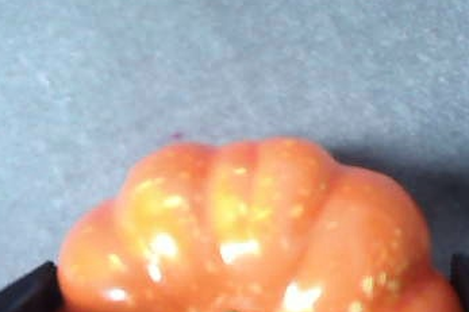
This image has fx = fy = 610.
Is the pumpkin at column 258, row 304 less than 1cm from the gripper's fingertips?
no
